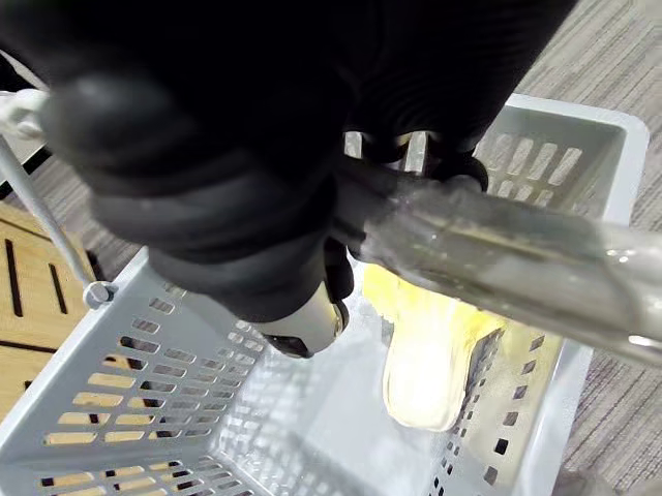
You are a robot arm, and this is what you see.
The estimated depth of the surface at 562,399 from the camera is 138 millimetres.
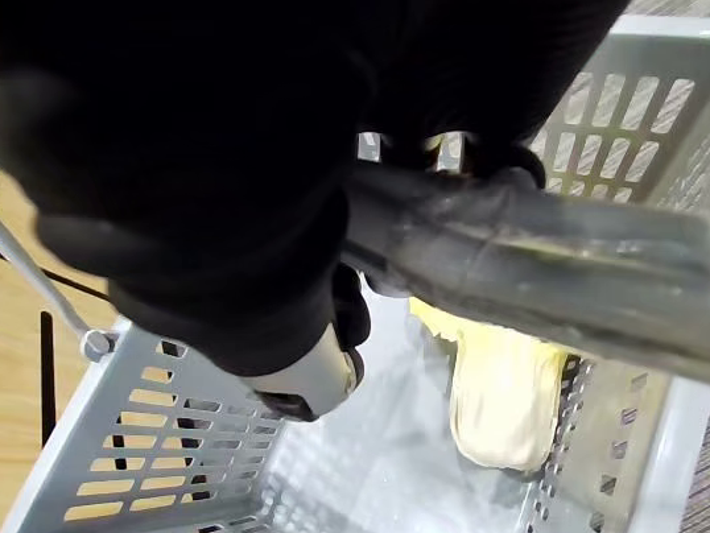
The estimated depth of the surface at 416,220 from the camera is 72 millimetres.
